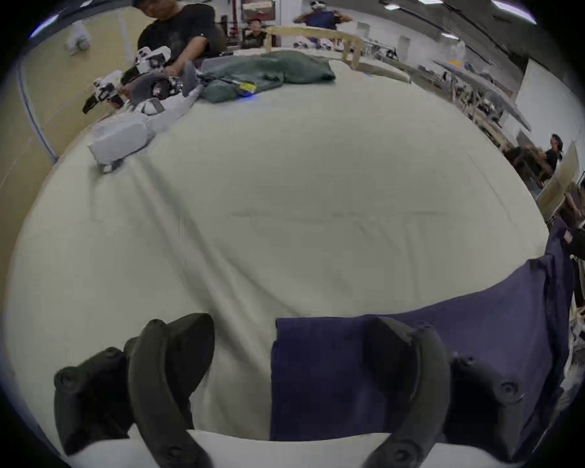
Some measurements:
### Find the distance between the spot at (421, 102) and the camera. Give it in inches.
13.6

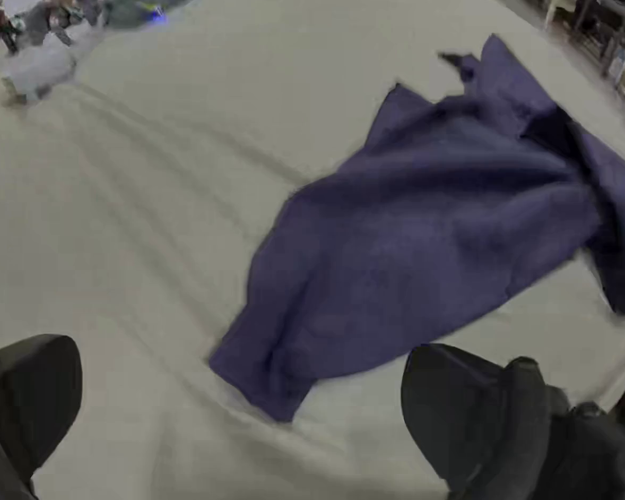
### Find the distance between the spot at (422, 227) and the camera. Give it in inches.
9.4

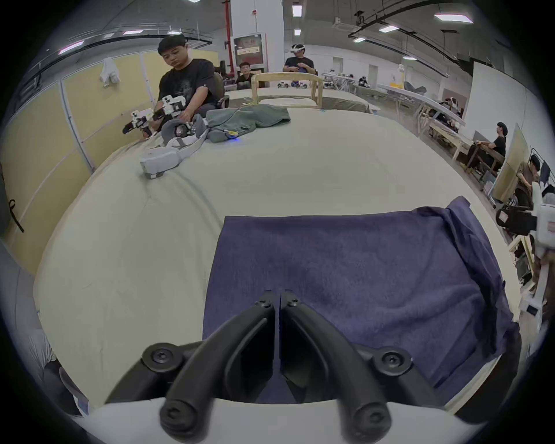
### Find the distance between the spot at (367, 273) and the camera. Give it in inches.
7.3

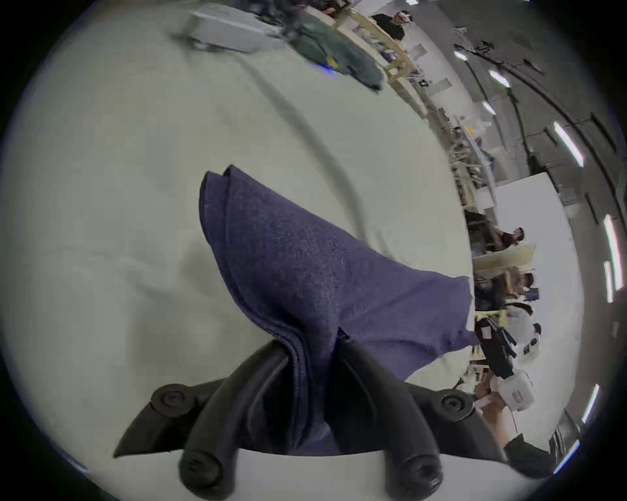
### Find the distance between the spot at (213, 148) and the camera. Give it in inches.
5.7

